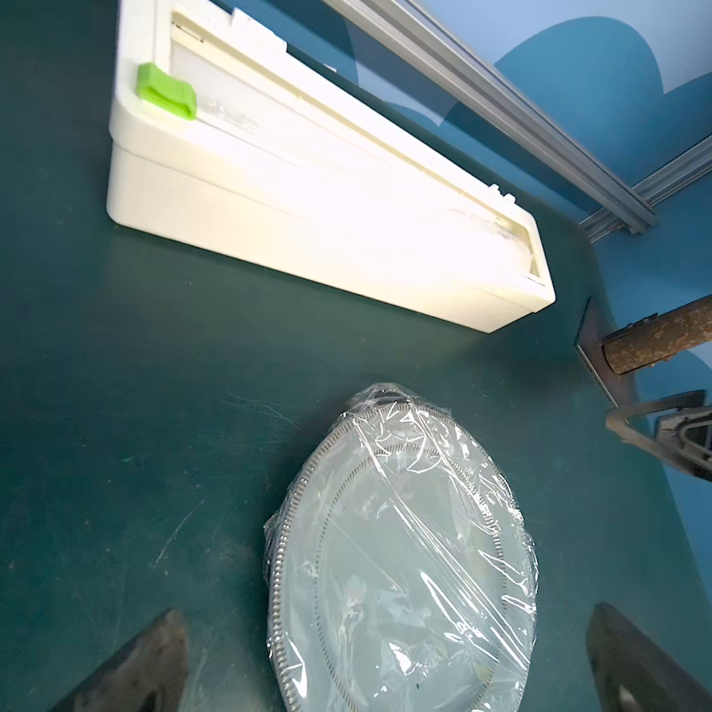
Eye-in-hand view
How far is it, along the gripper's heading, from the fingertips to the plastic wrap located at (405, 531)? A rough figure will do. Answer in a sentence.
The gripper's remaining advance to be level with the plastic wrap located at (405, 531) is 13cm.
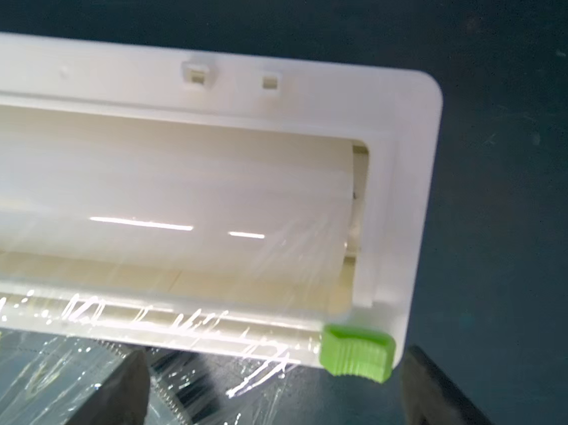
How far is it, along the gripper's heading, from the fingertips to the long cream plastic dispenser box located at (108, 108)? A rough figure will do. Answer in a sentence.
The gripper's remaining advance to be level with the long cream plastic dispenser box located at (108, 108) is 4cm.
